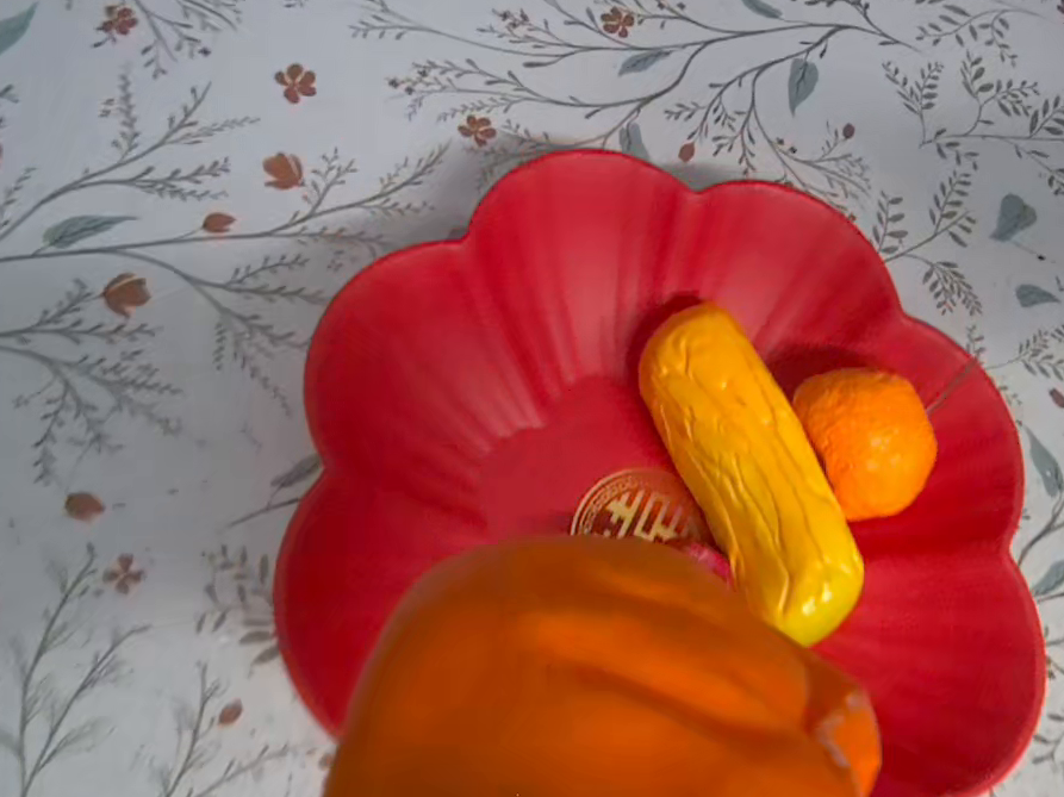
estimated depth of the fruit bowl (cm) = 29.2
viewer distance to the round orange (cm) = 26.7
length estimate for the yellow fruit seen at (729, 429) (cm) = 11.4
the round orange span across (cm) = 3.7
the yellow fruit seen at (729, 429) distance from viewpoint (cm) = 27.4
the yellow fruit seen at (729, 429) grip opening (cm) = 4.2
